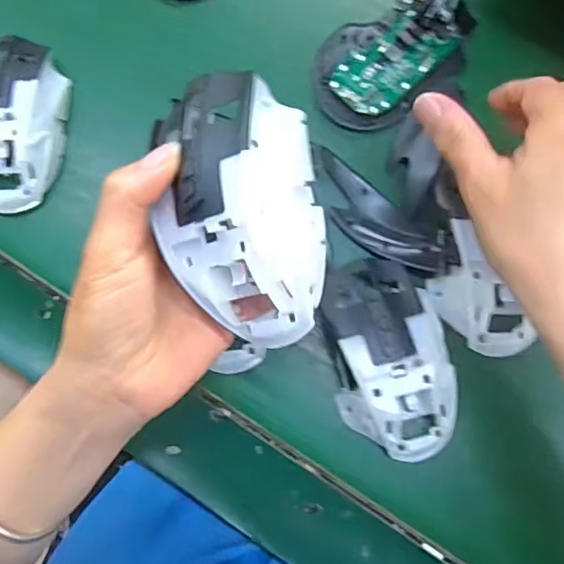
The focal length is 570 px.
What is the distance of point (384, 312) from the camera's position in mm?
328

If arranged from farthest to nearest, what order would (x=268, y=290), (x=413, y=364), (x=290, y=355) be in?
(x=290, y=355) > (x=413, y=364) > (x=268, y=290)

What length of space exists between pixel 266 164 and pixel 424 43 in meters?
0.221

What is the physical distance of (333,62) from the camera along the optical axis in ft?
1.253

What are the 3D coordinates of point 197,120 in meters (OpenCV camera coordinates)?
(-0.035, -0.067, 0.233)

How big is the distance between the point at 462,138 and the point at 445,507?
22.1cm

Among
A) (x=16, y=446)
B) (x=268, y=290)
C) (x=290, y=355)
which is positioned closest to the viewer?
(x=268, y=290)

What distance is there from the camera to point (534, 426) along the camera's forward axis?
0.358 metres

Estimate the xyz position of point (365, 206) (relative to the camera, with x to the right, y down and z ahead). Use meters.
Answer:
(0.052, -0.048, 0.366)

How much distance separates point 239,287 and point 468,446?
0.206m

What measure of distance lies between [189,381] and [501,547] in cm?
21.9

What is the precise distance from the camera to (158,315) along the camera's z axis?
25.4 cm

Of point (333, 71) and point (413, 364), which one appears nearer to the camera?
point (413, 364)

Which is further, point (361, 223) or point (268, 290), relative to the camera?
point (361, 223)

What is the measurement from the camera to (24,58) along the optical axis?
359 millimetres

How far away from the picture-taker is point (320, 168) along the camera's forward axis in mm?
364

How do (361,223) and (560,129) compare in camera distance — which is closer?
(560,129)

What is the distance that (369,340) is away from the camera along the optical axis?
0.325 meters

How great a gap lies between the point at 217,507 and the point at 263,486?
0.101ft

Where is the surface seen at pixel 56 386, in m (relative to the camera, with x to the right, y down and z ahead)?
(-0.099, 0.046, 0.247)

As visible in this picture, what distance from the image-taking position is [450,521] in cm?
35.8

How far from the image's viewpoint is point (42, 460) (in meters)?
0.254

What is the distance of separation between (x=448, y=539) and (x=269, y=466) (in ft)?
0.382
